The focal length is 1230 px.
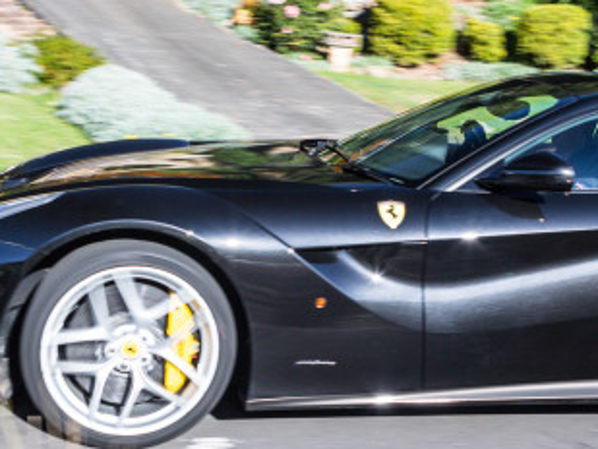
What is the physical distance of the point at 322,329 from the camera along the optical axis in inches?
170

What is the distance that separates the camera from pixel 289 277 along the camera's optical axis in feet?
14.1

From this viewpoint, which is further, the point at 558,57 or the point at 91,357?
the point at 558,57

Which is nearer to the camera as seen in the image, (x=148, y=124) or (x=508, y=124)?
(x=508, y=124)

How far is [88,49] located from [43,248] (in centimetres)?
905

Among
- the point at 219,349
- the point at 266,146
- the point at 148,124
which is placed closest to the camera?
the point at 219,349

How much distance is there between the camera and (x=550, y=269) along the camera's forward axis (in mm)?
4427

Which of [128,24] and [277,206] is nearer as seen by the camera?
[277,206]

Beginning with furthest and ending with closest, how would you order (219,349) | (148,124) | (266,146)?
(148,124) → (266,146) → (219,349)

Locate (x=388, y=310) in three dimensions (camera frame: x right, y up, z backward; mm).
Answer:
(312, -301, -4319)

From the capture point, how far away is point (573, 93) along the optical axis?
4.91 m

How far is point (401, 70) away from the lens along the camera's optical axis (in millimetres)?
16244

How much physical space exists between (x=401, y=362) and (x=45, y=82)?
8760mm

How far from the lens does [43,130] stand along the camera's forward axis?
35.4 ft

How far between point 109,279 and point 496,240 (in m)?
1.36

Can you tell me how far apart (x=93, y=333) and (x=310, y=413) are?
90 centimetres

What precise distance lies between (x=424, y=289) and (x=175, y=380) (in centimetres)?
92

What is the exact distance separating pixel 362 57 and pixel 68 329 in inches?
498

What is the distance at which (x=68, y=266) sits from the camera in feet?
14.0

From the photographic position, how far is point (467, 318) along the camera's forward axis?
4.37 metres

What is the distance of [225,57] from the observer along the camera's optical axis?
48.4 ft

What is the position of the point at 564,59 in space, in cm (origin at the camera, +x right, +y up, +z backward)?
(354, 221, -1611)

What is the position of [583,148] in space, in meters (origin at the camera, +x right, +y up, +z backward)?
(1.11, 0.29, -4.70)
